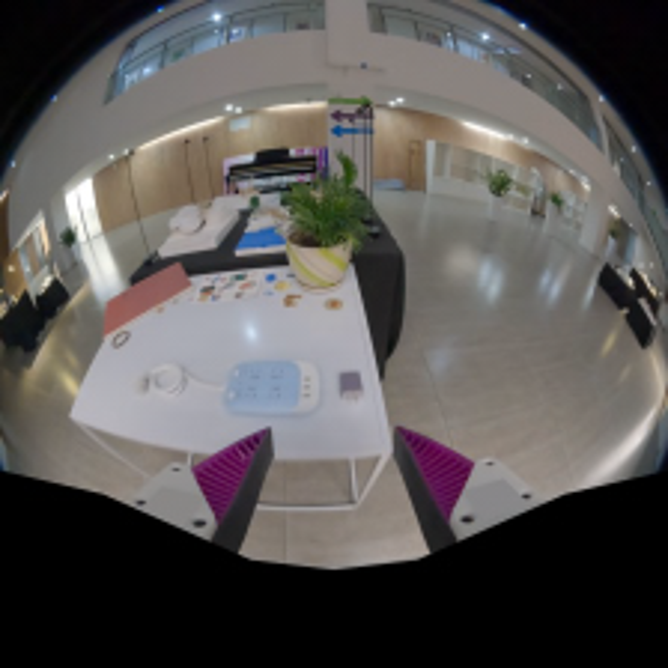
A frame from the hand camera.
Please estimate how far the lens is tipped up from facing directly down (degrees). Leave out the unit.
46

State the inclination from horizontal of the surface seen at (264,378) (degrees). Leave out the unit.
3

